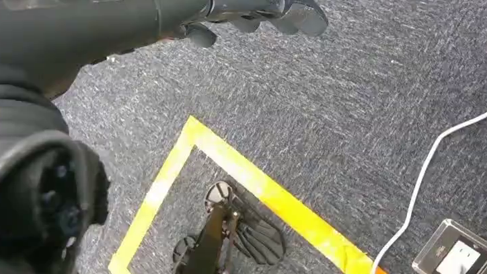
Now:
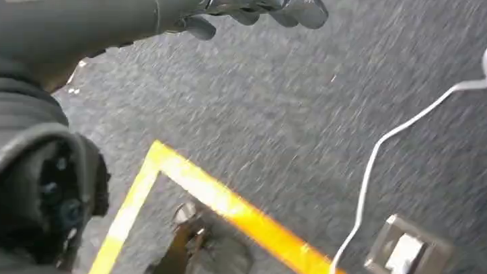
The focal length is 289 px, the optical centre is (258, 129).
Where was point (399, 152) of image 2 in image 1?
[465, 149]
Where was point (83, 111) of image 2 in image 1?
[118, 80]
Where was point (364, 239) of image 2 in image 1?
[412, 240]
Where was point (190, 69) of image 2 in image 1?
[230, 41]
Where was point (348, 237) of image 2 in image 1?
[393, 236]
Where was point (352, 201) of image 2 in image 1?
[402, 198]
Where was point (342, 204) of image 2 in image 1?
[390, 200]
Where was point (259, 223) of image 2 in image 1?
[295, 211]
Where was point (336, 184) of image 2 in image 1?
[385, 178]
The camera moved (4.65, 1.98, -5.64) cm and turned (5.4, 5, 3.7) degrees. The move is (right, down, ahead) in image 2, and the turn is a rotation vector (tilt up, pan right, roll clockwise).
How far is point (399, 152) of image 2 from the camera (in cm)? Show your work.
In image 1: (465, 149)
Lens distortion: small
With the camera's turn undone = (465, 149) rotated by (-5.4, -5, -3.7) degrees = (432, 163)
Parallax in x = 432 - 399 = 33 px
Pixels from centre = 432 - 258 = 174 px
Depth = (focal length × move right - pixels from centre × move ahead) / parallax = (289 × 4.65 - 174 × (-5.64)) / 33 = (1343.85 - (-981.36)) / 33 = 2325.21 / 33 = 70.5 cm
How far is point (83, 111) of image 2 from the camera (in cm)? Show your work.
In image 1: (118, 80)
Lens distortion: small
With the camera's turn undone = (118, 80) rotated by (-5.4, -5, -3.7) degrees = (85, 116)
Parallax in y = 116 - 111 = 5 px, too small to triangulate
Depth by eye ≈ 100.5 cm
